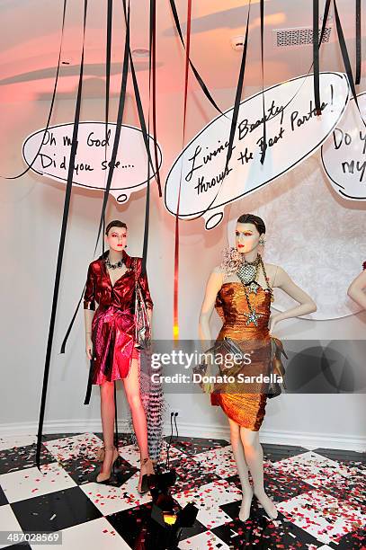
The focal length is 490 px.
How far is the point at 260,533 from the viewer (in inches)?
84.4

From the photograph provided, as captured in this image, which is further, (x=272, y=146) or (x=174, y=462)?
(x=174, y=462)

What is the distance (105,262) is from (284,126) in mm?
1164

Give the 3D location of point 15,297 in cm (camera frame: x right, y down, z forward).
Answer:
(-116, 16, 341)

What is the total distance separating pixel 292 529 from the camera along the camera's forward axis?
85.7 inches

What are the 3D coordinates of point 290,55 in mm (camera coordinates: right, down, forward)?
(588, -1197, 2686)

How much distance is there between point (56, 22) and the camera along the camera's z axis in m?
2.36

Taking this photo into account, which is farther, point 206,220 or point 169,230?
point 169,230

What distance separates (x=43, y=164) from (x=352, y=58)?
1.83m

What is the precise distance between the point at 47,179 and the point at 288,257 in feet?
5.64

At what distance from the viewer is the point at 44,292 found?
3.44 m

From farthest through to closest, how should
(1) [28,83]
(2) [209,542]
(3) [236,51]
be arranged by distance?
1. (1) [28,83]
2. (3) [236,51]
3. (2) [209,542]

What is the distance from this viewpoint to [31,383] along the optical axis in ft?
11.3

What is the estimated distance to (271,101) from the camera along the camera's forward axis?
231 centimetres

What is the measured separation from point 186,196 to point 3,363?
5.98ft

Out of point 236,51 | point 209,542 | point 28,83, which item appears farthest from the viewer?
point 28,83

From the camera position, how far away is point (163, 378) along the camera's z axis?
3.24 metres

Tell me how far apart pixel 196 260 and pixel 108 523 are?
1.69 meters

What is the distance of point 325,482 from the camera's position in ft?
8.71

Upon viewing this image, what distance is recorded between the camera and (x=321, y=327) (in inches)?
122

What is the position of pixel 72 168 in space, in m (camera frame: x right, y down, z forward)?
(-0.19, -0.18, 0.84)

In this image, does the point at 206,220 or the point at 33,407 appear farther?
the point at 33,407

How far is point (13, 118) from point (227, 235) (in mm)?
1661
